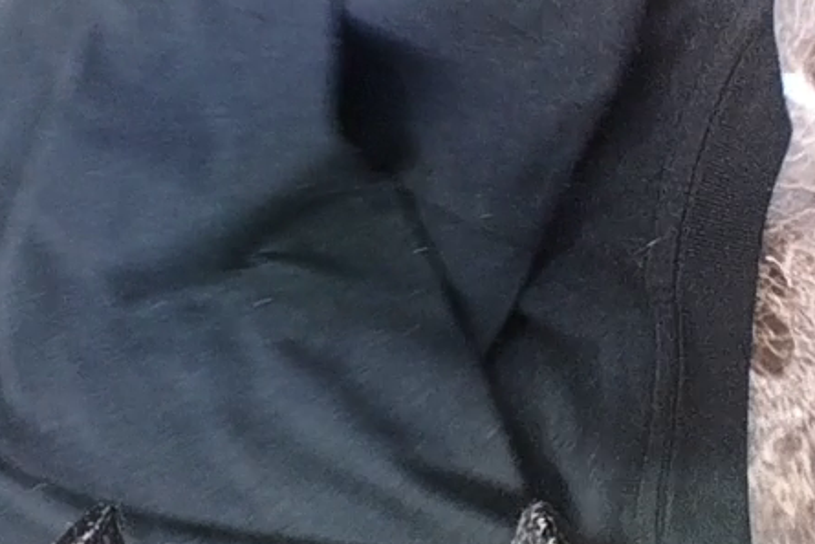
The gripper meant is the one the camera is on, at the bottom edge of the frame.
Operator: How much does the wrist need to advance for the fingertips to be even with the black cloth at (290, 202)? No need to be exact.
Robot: approximately 7 cm
